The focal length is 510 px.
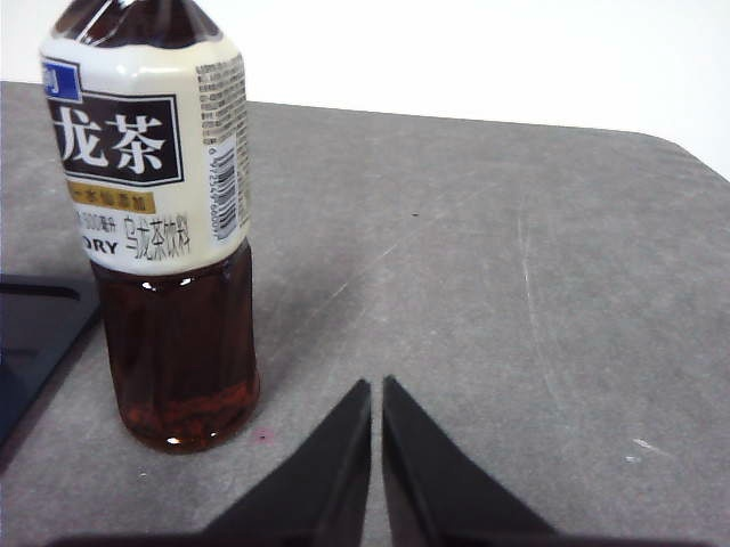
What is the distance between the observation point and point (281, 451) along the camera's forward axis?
242 millimetres

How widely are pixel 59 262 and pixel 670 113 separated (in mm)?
707

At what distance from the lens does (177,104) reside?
0.15 meters

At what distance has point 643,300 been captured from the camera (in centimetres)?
36.9

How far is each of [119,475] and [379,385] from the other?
129 mm

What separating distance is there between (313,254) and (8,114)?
1.366 ft

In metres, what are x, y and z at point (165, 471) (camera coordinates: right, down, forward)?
(-0.092, 0.088, 0.228)

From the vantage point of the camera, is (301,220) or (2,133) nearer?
(301,220)

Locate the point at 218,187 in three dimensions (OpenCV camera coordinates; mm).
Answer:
(-53, -29, 175)

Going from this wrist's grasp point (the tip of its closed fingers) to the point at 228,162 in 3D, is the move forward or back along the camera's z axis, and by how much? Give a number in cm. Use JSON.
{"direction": "forward", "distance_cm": 5.2}

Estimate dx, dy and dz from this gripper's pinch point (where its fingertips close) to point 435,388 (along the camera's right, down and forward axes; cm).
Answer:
(3.2, 3.4, 15.9)

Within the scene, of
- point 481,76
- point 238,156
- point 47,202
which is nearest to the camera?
point 238,156

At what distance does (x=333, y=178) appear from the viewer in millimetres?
496

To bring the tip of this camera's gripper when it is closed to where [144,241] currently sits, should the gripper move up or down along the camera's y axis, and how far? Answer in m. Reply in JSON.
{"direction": "up", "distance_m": 0.040}

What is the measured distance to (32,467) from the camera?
8.78 inches

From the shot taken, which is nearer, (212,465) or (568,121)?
(212,465)

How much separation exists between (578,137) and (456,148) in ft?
0.60

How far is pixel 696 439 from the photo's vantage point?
268 mm

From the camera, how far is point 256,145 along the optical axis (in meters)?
0.55

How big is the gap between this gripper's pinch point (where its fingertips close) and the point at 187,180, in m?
0.10

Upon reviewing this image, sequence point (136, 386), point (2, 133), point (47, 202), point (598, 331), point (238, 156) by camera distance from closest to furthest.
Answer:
point (238, 156)
point (136, 386)
point (598, 331)
point (47, 202)
point (2, 133)

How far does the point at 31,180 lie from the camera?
437mm

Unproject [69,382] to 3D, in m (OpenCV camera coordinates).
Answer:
(-0.156, 0.057, 0.264)

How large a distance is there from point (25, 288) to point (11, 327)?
1.48 inches

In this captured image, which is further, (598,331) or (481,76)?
(481,76)

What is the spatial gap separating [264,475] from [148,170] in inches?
5.67

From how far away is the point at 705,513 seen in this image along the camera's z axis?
23.3cm
